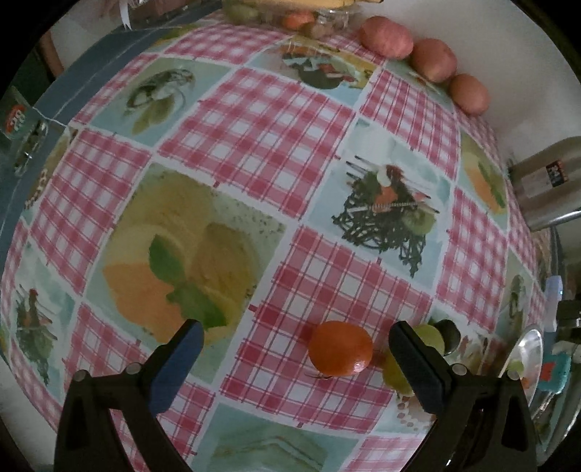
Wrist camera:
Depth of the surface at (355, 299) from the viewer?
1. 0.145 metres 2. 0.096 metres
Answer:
1.
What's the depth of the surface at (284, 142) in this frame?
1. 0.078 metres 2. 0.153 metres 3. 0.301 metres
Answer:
2.
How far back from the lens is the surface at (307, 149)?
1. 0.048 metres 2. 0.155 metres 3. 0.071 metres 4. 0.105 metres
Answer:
2.
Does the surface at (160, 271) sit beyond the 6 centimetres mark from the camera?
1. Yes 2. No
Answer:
1.
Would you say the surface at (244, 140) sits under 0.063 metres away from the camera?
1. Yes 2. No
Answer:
2.
